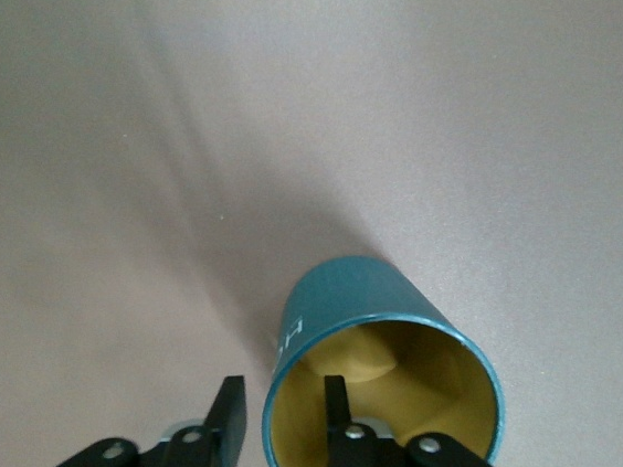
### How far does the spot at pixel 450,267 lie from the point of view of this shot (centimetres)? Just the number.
23.0

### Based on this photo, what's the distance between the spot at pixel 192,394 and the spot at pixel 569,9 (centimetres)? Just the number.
28.2

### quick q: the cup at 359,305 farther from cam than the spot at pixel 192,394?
no

